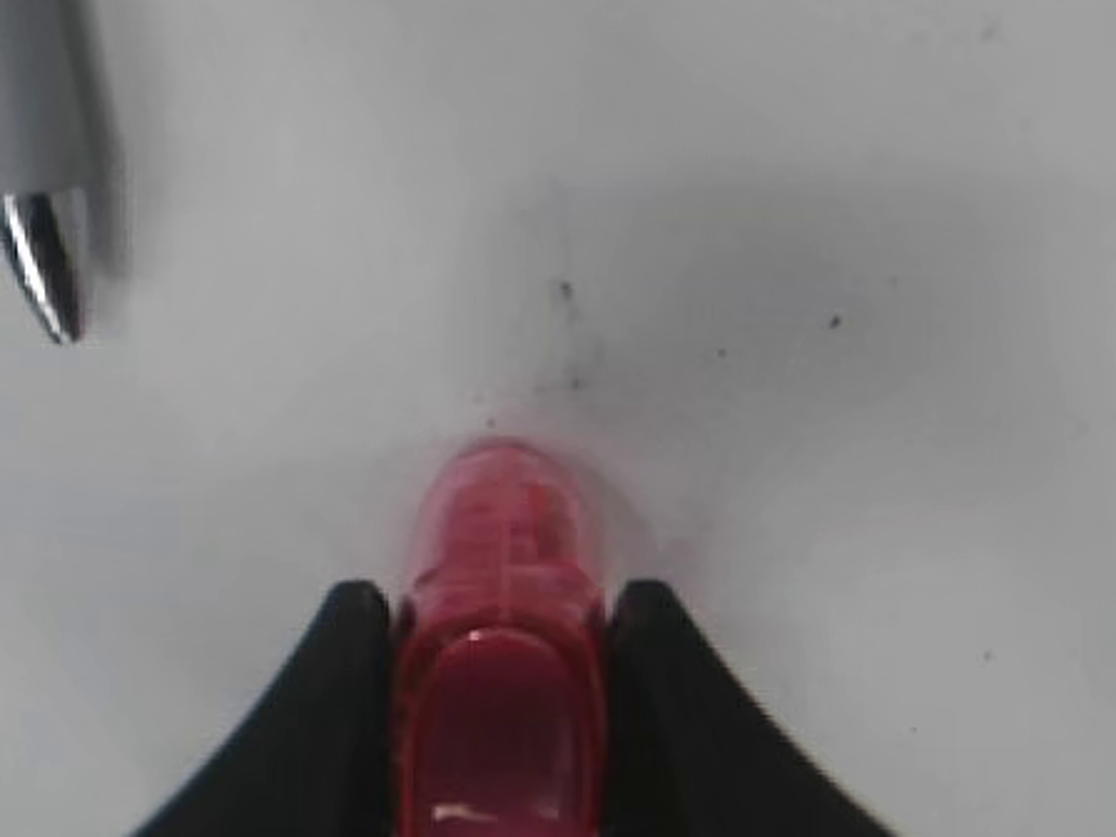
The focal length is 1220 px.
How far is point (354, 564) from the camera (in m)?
0.14
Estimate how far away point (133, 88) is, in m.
0.12
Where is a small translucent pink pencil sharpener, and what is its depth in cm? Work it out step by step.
Location: (499, 656)
Edges: (399, 660), (601, 660)
Size in pixels = 601 − 399 = 202 px
Real size ≈ 1.7 cm
Distance from the camera = focal length × real size / size in pixels = 1220 × 1.7 / 202 = 10.3 cm
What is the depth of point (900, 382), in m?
0.13
